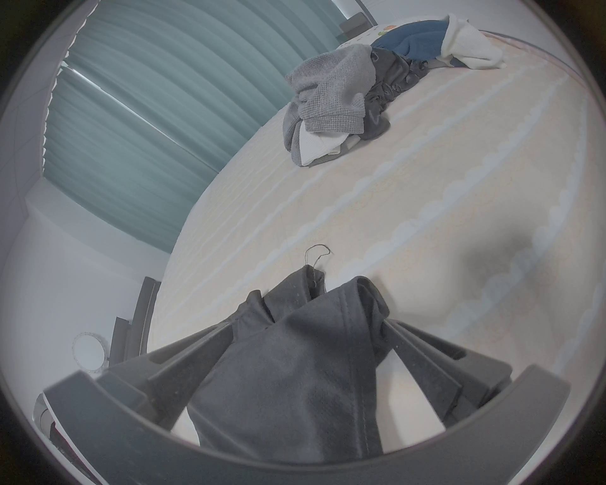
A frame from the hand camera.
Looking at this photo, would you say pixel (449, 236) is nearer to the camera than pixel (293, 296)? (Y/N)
Y

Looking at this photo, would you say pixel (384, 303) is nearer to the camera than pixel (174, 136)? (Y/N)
Y

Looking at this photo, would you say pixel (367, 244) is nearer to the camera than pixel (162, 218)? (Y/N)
Y

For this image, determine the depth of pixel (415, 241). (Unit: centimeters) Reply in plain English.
I'd estimate 11 centimeters.

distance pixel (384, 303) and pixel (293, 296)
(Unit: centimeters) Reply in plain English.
That's roughly 8 centimeters.

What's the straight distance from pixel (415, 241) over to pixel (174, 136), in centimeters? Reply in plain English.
177 centimeters

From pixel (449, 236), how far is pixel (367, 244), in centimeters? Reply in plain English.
Somewhere around 7 centimeters.

